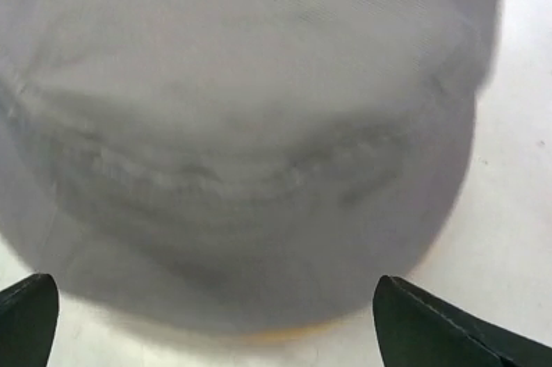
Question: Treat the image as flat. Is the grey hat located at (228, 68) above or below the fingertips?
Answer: above

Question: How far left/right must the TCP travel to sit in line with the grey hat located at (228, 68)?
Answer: 0.006 metres to the right

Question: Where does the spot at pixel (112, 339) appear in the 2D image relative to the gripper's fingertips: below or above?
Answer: below

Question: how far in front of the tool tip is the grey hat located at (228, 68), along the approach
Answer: 0.020 metres

